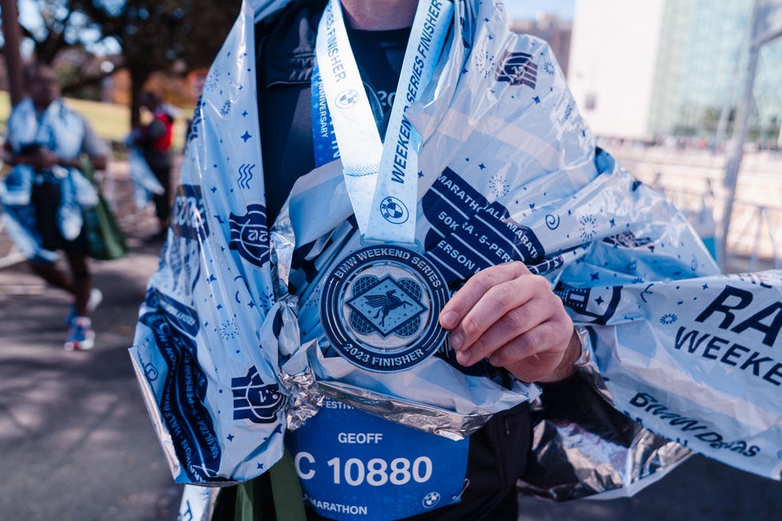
The Euclidean distance from the race bib near x=374, y=465 to point x=563, y=199 measures 12.6 inches.
The depth at point x=462, y=390 is 28.2 inches.
Measured from the camera, the finisher medal near x=385, y=308 is 26.8 inches away.
In this image, the depth of the race bib is roughly 30.7 inches.
Measured in 3D, the distance from point x=462, y=390 to the finisher medal near x=385, y=308 is 4.3 inches.
Measured from the camera, point x=563, y=199 is 31.3 inches away.
From the viewpoint of this photo, point x=429, y=209 is 29.2 inches away.
From where the picture was taken, point x=270, y=250 is about 28.8 inches away.
